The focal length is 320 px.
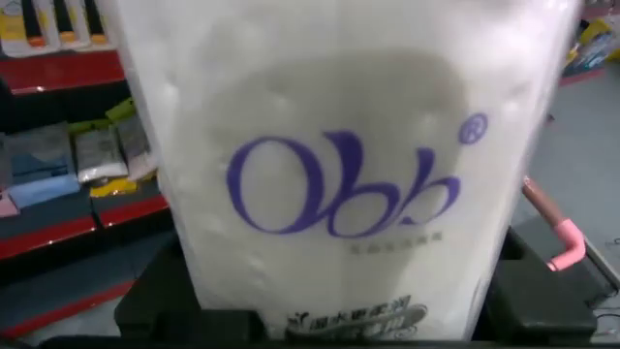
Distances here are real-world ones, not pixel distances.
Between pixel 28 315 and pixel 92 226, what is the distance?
0.491 meters

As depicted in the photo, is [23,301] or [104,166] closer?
[104,166]

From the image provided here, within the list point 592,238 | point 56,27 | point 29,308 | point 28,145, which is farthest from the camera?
point 592,238

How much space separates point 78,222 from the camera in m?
0.731

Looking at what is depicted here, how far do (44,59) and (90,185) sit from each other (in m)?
0.417

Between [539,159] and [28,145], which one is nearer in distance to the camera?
[28,145]

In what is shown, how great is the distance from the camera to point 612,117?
102.05 inches

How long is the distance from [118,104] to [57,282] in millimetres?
615

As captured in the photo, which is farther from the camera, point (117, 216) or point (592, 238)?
point (592, 238)

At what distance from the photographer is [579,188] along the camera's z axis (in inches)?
83.74

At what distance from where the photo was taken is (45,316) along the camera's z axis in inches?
37.98

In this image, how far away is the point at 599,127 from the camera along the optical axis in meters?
2.485

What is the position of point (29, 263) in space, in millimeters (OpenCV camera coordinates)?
(-881, 279, 1002)

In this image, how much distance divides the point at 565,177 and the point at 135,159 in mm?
2581

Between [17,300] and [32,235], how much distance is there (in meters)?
0.453

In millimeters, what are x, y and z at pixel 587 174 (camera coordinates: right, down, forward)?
(1950, -7, 2194)

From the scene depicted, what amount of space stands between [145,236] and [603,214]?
2680 mm

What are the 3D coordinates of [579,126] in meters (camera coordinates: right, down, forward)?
(2.107, -0.376, 2.438)

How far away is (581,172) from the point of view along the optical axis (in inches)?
86.30

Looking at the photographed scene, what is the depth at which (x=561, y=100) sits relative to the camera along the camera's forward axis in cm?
251.4

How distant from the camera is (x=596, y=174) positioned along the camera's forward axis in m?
2.214

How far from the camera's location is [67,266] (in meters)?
1.027

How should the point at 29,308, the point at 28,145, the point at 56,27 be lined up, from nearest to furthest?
the point at 56,27 < the point at 28,145 < the point at 29,308
